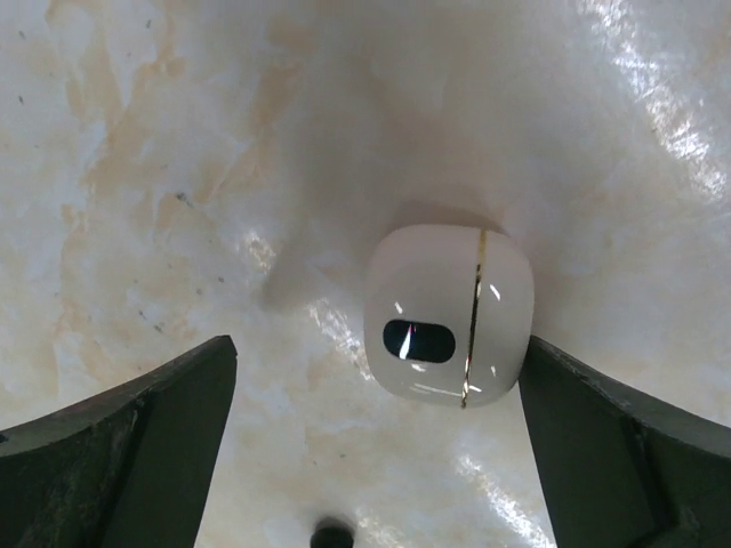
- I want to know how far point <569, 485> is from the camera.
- 10.6 centimetres
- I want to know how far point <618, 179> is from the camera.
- 12.3 centimetres
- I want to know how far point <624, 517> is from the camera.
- 8.2 centimetres
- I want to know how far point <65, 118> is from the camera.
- 14.7 centimetres
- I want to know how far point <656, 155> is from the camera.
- 11.8 centimetres
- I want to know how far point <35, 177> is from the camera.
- 15.9 centimetres
